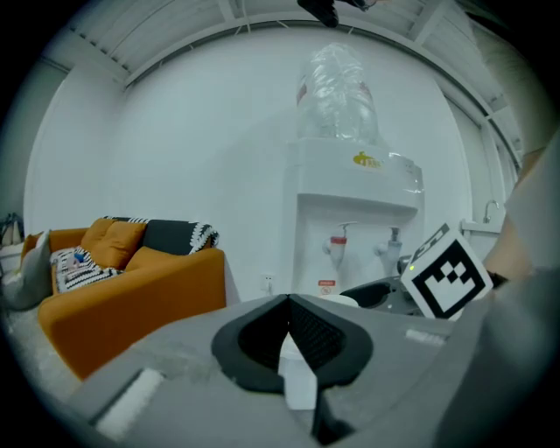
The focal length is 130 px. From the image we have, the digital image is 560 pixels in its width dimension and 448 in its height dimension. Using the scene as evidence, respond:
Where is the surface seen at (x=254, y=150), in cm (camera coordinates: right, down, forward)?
(-14.5, -37.7, 59.8)

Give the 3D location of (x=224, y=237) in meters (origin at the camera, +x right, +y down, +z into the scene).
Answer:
(-0.297, 0.060, 0.634)

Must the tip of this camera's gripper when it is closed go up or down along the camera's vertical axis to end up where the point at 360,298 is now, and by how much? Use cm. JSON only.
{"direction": "down", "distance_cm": 8.2}

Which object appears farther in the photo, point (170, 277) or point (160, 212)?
point (160, 212)

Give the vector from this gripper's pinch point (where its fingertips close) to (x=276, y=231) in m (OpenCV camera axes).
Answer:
(-0.041, -0.026, 0.502)

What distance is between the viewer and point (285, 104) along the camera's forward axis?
57.3 centimetres

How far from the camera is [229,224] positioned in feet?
2.061

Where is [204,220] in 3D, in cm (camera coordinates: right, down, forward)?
(-41.6, -2.9, 63.7)

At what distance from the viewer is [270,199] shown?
0.607 metres

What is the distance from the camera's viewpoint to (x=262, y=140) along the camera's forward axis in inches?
23.34

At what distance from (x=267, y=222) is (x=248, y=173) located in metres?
0.258

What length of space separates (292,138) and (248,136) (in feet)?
0.757

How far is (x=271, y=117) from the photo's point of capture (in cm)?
58.1

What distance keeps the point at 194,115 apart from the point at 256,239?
90.1cm

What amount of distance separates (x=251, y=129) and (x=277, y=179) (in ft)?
1.042

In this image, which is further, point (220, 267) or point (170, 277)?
point (220, 267)

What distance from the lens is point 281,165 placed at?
59.5 cm

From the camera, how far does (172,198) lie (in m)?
0.643

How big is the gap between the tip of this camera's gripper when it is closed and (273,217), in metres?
0.511

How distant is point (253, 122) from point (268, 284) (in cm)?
85.1

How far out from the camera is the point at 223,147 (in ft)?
1.995

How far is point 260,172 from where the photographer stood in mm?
603

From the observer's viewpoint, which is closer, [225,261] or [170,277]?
[170,277]

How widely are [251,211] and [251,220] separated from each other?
4.2 cm
